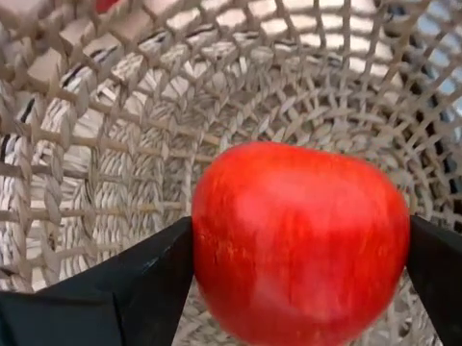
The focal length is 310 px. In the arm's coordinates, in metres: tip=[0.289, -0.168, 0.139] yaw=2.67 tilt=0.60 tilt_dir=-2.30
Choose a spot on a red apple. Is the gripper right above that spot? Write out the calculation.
Red apple: at (300, 244)
Spot straight below the gripper: (297, 227)
Offset right in the image ≈ -0.007 m
Offset up in the image ≈ -0.007 m
Image right, in the arm's axes = (cos(yaw), sin(yaw)) = (cos(2.67), sin(2.67)) = (-0.891, 0.454)
Image up, in the arm's axes = (-sin(yaw), cos(yaw)) = (-0.454, -0.891)
Move = offset right × image right + offset up × image up = -0.007 × (-0.891, 0.454) + (-0.007) × (-0.454, -0.891) = (0.009, 0.003) m
New position = tip + move = (0.289, -0.168) + (0.009, 0.003) = (0.298, -0.165) m
Distance to move = √(0.009² + 0.003²) = 0.009 m
Lined up (within 0.02 m)? 0.009 < 0.02, so yes
